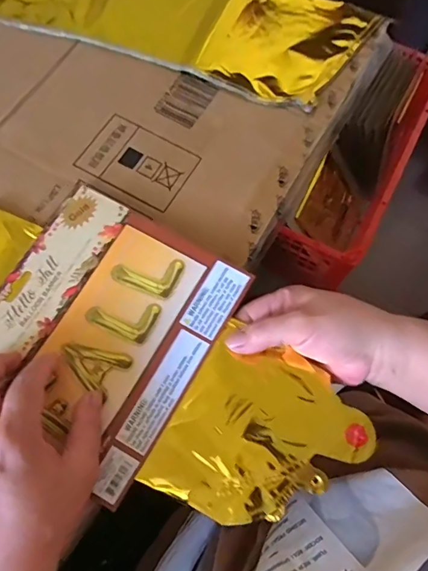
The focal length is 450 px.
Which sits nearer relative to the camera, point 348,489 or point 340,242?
point 348,489

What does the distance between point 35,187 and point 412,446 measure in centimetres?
41.3

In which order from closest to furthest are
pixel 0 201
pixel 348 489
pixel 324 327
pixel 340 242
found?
pixel 324 327 → pixel 348 489 → pixel 0 201 → pixel 340 242

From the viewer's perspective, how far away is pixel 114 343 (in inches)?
13.03

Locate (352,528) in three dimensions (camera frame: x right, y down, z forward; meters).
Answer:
(0.099, 0.173, 0.307)

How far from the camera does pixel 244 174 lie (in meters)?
0.41

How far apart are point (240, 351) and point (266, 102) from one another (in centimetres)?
24.3

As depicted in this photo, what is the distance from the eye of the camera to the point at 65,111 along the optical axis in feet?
1.37

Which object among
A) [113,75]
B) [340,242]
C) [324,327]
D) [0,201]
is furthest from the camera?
[340,242]

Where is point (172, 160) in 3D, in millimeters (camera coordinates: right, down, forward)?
(-36, -108, 405)

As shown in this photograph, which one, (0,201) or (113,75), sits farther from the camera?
(113,75)

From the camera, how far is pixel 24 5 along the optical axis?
476mm

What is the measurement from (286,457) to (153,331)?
13.1 cm

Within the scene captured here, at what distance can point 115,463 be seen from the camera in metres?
0.30

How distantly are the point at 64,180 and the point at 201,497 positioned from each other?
10.80 inches

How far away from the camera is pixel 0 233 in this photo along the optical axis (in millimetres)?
362

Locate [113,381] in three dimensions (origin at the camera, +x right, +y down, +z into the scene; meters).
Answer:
(-0.073, 0.069, 0.321)

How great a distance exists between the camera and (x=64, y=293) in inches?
13.59

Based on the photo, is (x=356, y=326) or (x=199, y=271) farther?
(x=199, y=271)

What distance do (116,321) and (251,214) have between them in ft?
0.48

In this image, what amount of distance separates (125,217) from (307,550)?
0.28m

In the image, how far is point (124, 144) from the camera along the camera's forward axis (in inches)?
16.05

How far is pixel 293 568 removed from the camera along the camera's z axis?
292 mm
